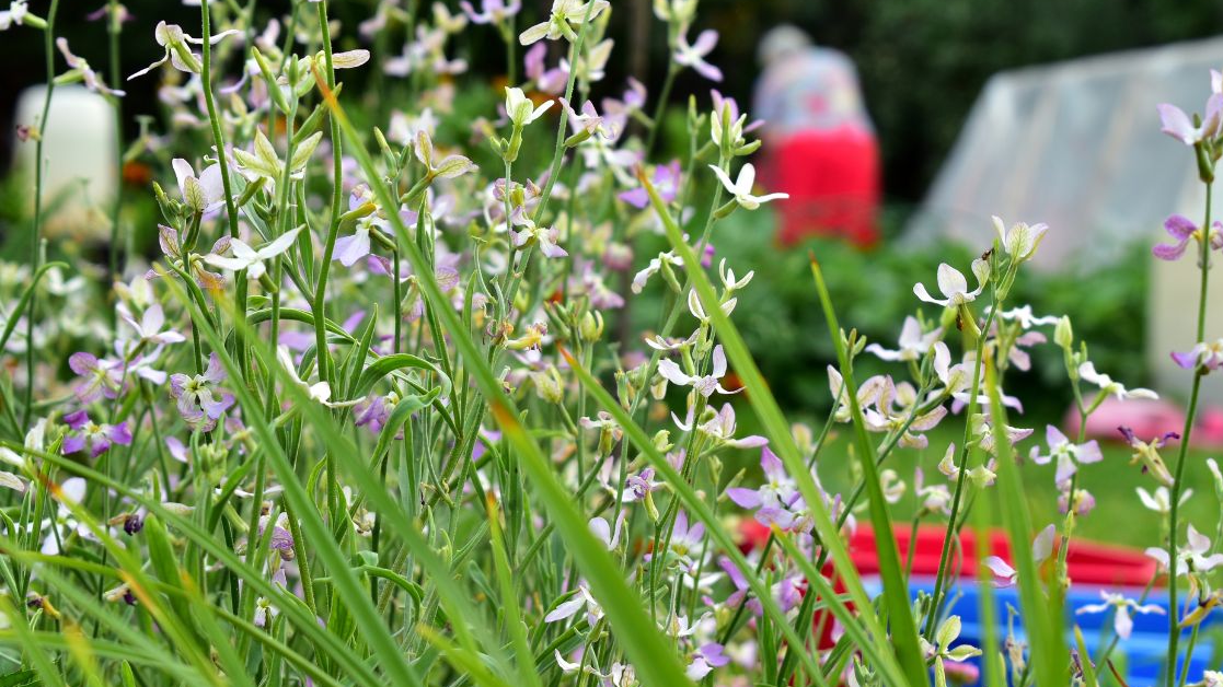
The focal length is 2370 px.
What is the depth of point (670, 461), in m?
1.775
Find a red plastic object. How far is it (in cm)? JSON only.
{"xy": [967, 562], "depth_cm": 278.4}
